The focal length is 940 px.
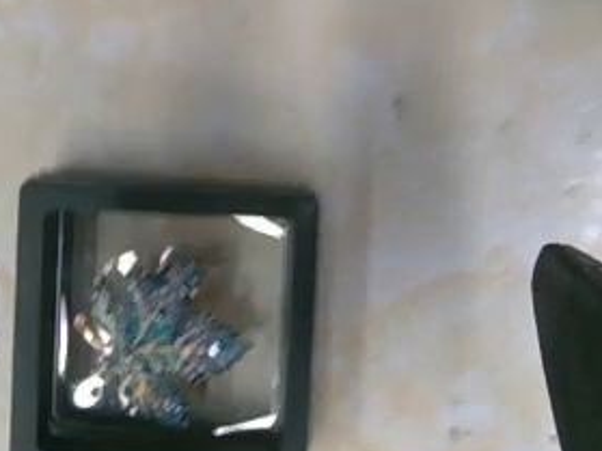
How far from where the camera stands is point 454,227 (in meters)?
0.234

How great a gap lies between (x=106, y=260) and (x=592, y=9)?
136mm

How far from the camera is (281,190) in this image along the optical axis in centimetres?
22.7

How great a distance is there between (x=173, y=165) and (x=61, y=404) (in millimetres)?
66

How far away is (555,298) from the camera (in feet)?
0.457

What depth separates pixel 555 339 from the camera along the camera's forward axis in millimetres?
140

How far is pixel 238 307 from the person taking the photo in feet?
0.788

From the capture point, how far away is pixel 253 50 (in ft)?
0.761

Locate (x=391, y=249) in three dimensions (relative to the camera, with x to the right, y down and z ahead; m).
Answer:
(0.023, 0.005, 0.236)

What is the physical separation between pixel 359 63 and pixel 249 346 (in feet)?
0.247

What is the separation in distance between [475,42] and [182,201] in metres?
0.082

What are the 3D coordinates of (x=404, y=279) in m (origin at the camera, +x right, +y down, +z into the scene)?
(0.026, 0.013, 0.236)

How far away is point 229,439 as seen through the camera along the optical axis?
0.777 feet

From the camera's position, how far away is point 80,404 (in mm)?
236

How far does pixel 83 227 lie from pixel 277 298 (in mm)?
52

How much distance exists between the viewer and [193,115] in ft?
0.772

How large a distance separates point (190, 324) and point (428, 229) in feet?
0.206

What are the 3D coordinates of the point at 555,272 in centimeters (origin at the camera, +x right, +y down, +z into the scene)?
(3.7, 0.7, 13.9)
